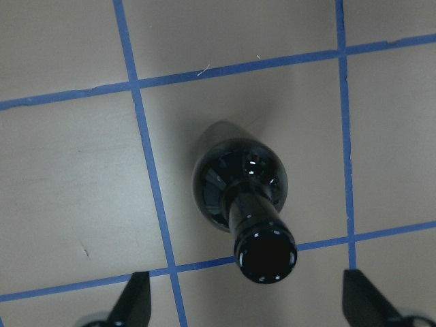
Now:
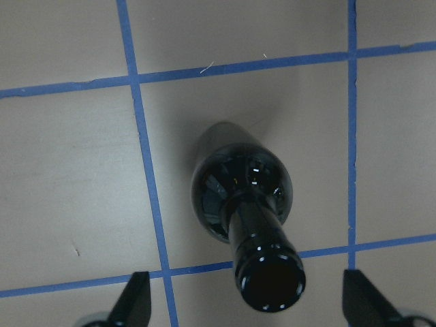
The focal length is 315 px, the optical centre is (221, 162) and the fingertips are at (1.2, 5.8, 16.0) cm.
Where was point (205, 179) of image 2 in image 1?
[205, 173]
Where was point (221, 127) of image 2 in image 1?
[219, 126]
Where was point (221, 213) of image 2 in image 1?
[221, 203]
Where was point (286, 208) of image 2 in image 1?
[281, 197]
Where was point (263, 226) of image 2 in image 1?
[258, 209]
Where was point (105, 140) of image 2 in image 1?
[109, 144]
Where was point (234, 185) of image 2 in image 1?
[232, 176]
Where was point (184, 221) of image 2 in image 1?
[188, 218]
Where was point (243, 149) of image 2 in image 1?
[240, 143]
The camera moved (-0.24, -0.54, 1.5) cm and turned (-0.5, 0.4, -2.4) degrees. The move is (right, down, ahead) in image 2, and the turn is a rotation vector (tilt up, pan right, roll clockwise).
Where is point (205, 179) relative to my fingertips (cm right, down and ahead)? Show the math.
Same point in image 1: (205, 173)
Lens distortion: small
With the camera's turn undone = (205, 173) rotated by (0.5, -0.4, 2.4) degrees = (202, 170)
Shift in y = 170 - 179 = -9 px, too small to triangulate
Estimated depth ≈ 21.2 cm
Right of the camera = (x - centre x) × depth / focal length = (205 - 221) × 21.2 / 315 = -1.1 cm
Down from the camera = (y - centre y) × depth / focal length = (179 - 162) × 21.2 / 315 = 1.1 cm
From the fingertips = (right, down, depth) - fingertips = (-1.1, 1.1, 21.2) - (1.2, 5.8, 16.0) = (-2.3, -4.7, 5.2) cm
If I closed now, would that point be between the fingertips? no
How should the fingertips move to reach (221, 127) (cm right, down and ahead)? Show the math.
Same point in image 1: (219, 126)
Lens distortion: small
With the camera's turn undone = (219, 126) rotated by (0.5, -0.4, 2.4) degrees = (218, 123)
Shift in y = 123 - 127 = -4 px, too small to triangulate
Estimated depth ≈ 34.4 cm
Right of the camera = (x - centre x) × depth / focal length = (221 - 221) × 34.4 / 315 = 0.0 cm
Down from the camera = (y - centre y) × depth / focal length = (127 - 162) × 34.4 / 315 = -3.8 cm
From the fingertips = (right, down, depth) - fingertips = (0.0, -3.8, 34.4) - (1.2, 5.8, 16.0) = (-1.2, -9.6, 18.4) cm
If I closed now, would that point be between the fingertips? no
